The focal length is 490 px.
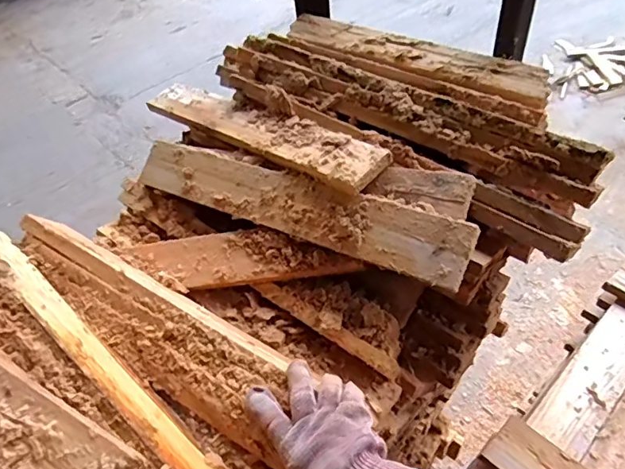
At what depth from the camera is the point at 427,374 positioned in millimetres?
615

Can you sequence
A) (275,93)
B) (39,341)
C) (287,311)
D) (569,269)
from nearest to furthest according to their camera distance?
(39,341) → (287,311) → (275,93) → (569,269)

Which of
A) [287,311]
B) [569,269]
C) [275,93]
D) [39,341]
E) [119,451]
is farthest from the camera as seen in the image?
[569,269]

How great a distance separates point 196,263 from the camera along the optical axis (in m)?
0.644

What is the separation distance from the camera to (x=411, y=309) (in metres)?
0.622

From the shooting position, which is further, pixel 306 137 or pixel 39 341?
pixel 306 137

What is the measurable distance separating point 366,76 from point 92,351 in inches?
18.93

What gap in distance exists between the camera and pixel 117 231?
2.385 ft

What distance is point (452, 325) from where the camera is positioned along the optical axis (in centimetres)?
62.1

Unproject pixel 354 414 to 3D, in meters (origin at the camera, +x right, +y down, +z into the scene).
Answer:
(0.038, 0.165, 0.442)

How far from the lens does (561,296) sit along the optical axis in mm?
2402

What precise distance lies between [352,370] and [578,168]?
1.137 ft

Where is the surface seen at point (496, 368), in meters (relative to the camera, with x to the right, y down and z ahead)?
(0.806, 0.586, 2.126)

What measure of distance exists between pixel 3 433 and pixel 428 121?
55.2 centimetres

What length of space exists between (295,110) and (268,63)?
106 millimetres

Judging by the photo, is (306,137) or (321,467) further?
(306,137)

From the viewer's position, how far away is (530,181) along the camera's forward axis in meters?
0.554

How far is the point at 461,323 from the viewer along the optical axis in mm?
617

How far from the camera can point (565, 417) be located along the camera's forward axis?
63.6 cm

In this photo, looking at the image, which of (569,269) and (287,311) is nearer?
(287,311)

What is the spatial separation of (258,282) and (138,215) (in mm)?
241

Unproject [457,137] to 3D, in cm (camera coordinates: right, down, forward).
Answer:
(17.8, -12.0, 60.6)

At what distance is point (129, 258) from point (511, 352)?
6.479 feet
